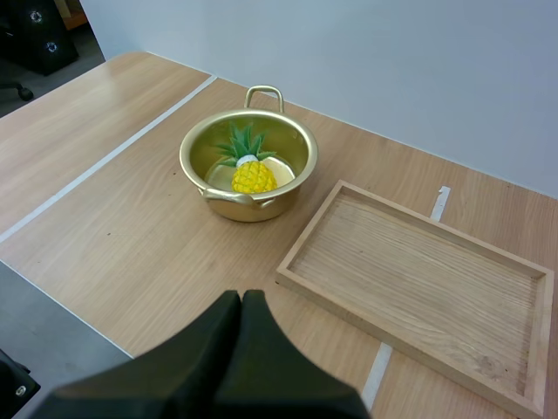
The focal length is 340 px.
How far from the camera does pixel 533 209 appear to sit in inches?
17.74

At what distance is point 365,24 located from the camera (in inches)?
17.21

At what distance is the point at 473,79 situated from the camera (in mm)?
416

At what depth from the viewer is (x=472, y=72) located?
1.351 ft

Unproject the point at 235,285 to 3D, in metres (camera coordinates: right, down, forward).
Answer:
(-0.050, 0.081, 0.373)

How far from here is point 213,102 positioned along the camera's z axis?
588 mm

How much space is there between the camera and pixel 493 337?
1.099ft

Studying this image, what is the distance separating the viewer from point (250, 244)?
0.407 meters

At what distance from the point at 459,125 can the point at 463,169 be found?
0.069 m

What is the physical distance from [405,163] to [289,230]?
0.213 m

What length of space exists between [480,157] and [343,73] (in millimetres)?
231

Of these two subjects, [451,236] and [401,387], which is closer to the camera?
[401,387]

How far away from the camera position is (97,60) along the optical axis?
2039 mm

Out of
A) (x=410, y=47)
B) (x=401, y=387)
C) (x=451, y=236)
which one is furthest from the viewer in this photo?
(x=410, y=47)

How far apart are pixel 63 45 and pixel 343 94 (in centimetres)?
209.5

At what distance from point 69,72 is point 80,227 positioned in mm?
2008

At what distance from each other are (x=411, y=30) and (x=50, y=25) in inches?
84.75

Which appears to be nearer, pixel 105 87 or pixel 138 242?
pixel 138 242

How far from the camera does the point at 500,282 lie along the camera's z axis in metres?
0.373

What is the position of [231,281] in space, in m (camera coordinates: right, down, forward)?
(-0.056, 0.077, 0.376)

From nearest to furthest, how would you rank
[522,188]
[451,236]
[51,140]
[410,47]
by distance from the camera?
[451,236] → [410,47] → [522,188] → [51,140]

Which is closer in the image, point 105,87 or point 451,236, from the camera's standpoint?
point 451,236

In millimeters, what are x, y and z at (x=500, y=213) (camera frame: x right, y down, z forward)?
(288, 2, 444)
